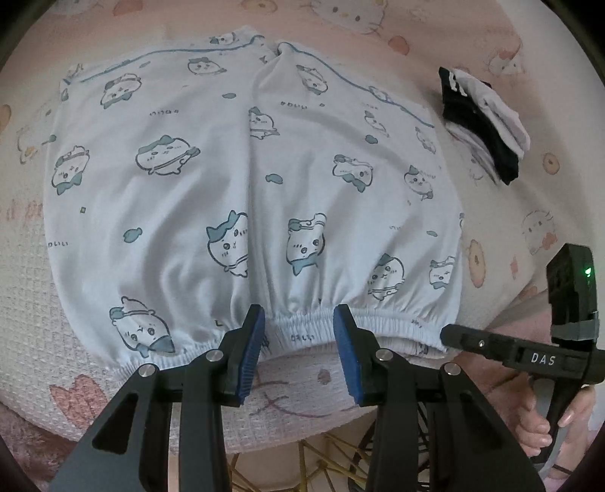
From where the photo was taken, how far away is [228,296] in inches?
4.87

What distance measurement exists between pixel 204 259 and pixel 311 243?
67 millimetres

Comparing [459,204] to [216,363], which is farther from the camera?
[459,204]

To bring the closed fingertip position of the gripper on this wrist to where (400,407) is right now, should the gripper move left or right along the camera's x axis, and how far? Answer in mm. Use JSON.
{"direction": "right", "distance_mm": 29}

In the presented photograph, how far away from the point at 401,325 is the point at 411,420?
0.121 metres

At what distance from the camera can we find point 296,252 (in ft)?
0.475

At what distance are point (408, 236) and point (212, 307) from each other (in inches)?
6.25

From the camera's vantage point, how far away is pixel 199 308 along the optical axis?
117 mm

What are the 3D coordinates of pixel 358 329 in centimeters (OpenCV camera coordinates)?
(2.6, 3.5, 10.0)

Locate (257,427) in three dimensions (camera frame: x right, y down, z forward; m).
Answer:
(-0.027, 0.108, 0.112)

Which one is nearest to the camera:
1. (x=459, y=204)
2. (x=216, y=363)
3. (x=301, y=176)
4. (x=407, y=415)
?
(x=407, y=415)

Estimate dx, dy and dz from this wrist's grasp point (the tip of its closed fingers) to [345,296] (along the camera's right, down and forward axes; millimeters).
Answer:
(29, -6, 18)

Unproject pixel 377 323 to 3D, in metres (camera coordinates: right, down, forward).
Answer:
(0.054, 0.049, 0.152)

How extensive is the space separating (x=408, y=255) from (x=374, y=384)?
0.132 m

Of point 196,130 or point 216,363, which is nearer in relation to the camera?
point 216,363

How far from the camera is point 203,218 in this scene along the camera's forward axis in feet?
0.419

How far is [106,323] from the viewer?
94mm

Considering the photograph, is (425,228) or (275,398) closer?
(275,398)

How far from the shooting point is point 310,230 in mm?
151

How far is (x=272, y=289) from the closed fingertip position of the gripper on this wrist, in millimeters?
22

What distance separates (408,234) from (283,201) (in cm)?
10.9

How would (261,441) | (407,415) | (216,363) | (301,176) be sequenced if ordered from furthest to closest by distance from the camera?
1. (301,176)
2. (261,441)
3. (216,363)
4. (407,415)

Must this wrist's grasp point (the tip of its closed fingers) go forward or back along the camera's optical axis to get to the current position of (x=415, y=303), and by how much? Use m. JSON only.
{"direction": "forward", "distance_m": 0.041}

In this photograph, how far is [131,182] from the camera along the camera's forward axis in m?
0.114

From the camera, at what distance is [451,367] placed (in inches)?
2.59

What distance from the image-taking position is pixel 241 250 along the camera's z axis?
0.425 feet

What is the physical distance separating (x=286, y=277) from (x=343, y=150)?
120 mm
